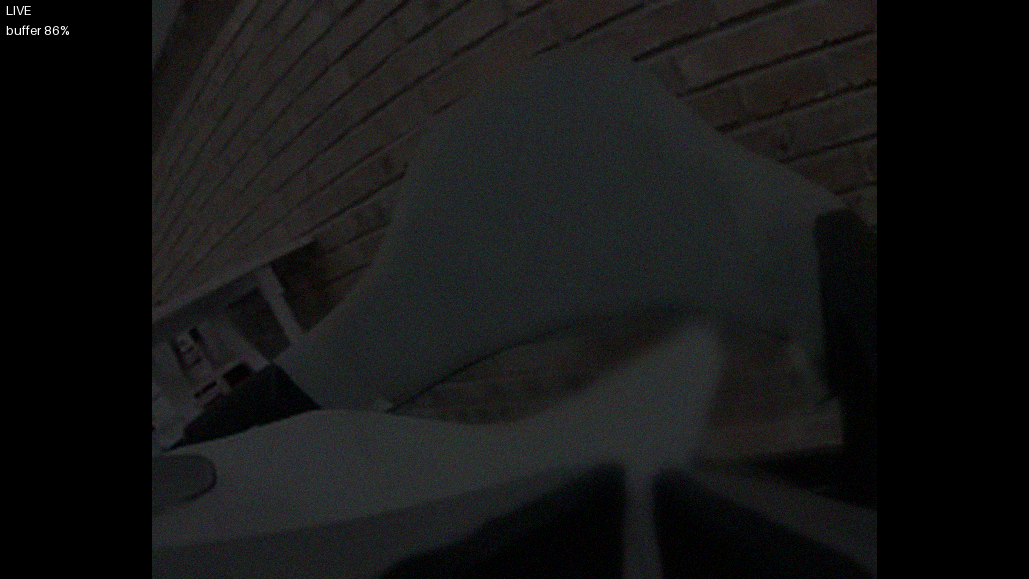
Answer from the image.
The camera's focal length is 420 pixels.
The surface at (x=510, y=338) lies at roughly 46 centimetres from the camera.
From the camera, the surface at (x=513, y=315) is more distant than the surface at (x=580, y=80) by 11 centimetres.
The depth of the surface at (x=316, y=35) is 70 centimetres.
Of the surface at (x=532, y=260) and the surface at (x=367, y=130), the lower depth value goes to the surface at (x=532, y=260).
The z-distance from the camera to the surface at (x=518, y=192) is 40 centimetres.
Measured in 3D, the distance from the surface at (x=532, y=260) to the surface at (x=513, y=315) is 7 centimetres.
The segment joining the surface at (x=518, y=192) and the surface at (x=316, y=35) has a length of 60 centimetres.
